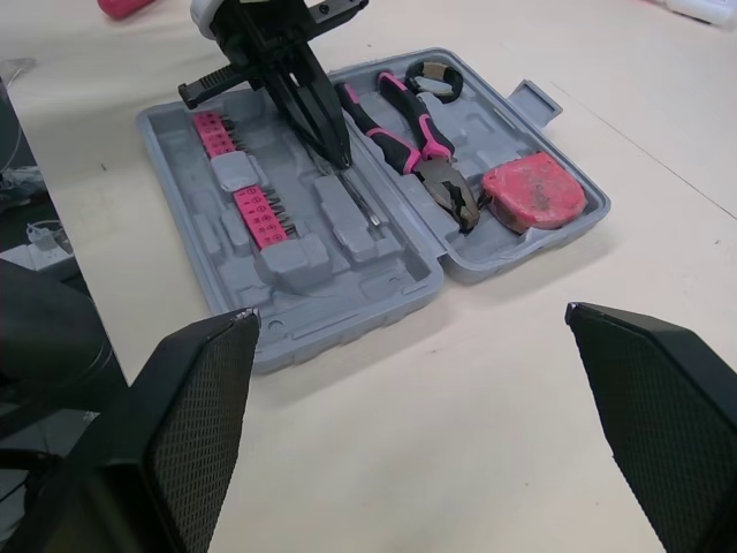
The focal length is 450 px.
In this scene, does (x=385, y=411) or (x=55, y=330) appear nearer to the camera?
(x=385, y=411)

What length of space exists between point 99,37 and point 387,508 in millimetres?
420

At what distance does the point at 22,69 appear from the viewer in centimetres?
33.3

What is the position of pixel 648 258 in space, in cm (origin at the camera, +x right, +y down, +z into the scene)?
(18.2, -1.6, 29.6)

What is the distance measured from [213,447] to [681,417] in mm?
73

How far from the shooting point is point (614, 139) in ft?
1.219

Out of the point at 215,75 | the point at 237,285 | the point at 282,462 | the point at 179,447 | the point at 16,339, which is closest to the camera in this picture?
the point at 179,447

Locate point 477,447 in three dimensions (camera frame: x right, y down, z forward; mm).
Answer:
(50, 79, 215)

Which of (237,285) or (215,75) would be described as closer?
(237,285)

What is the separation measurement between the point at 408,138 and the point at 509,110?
0.082m

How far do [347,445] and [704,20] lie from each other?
63.8cm

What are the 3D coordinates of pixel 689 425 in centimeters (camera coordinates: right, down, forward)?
(4.5, 2.0, 6.4)

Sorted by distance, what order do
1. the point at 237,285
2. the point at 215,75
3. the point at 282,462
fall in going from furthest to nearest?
1. the point at 215,75
2. the point at 237,285
3. the point at 282,462

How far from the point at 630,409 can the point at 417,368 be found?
15.8cm

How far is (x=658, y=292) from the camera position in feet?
0.920

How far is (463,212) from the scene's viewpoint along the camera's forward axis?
0.276m

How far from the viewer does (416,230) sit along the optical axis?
26.1cm

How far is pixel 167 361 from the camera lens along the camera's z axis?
71 mm

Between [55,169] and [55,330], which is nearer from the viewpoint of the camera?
[55,169]

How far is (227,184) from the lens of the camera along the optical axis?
263 millimetres

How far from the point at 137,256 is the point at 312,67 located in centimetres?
15.2

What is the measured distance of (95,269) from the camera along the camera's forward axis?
0.810 ft

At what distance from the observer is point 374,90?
347mm
